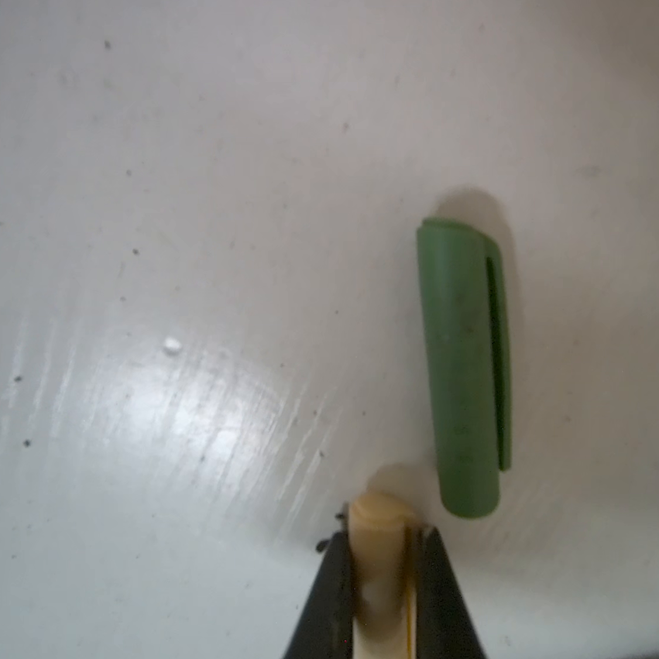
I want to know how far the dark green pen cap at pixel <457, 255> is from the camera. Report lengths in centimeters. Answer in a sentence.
Along the camera's viewing axis, the dark green pen cap at pixel <457, 255> is 7.4 cm out.
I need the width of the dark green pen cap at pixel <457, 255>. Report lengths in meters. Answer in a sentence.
The width across the dark green pen cap at pixel <457, 255> works out to 0.017 m.
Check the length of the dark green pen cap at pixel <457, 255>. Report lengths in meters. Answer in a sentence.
The physical length of the dark green pen cap at pixel <457, 255> comes to roughly 0.059 m.
